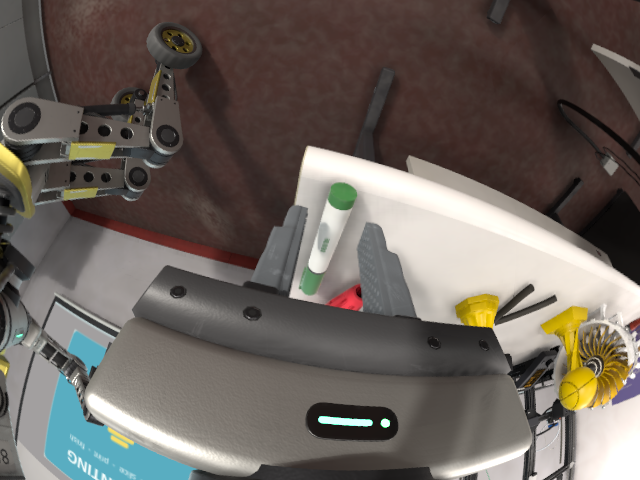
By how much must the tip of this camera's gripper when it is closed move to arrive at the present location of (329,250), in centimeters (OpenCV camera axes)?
(-0.1, 1.5, 3.4)

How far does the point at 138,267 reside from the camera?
1.417 metres

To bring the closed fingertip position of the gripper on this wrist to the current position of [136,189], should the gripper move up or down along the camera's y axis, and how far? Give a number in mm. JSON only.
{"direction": "up", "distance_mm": 152}

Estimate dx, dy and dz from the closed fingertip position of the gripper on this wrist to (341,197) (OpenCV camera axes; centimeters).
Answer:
(0.4, -1.8, -0.6)

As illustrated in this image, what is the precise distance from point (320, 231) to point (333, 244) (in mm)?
14

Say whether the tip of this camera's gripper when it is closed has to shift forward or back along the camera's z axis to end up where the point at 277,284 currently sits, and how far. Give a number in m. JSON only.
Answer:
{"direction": "back", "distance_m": 0.066}

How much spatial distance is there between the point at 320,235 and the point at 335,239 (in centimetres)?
1.1

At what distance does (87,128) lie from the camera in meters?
0.347

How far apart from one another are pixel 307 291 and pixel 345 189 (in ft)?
0.407

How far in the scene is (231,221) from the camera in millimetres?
1388

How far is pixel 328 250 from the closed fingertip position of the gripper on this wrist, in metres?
0.037

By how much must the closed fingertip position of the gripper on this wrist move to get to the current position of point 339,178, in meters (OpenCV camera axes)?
(0.004, -0.032, 0.002)

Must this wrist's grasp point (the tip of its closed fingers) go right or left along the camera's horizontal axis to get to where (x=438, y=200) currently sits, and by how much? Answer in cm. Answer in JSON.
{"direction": "right", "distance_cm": 7.4}

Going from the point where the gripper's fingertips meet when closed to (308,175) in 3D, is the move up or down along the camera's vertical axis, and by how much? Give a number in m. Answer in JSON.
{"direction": "up", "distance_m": 0.034}

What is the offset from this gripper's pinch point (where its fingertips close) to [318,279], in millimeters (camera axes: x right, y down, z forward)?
(-10, 42, 69)

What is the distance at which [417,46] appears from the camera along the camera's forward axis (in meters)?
0.583

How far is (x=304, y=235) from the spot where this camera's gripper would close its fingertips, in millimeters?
54

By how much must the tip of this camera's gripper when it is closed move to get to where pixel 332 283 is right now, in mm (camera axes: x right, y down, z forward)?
(5, 53, 106)

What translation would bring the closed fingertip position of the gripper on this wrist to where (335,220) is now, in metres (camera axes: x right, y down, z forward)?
(0.002, -0.005, 0.007)

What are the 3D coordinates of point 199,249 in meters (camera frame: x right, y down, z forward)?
(-0.839, 0.066, 1.603)
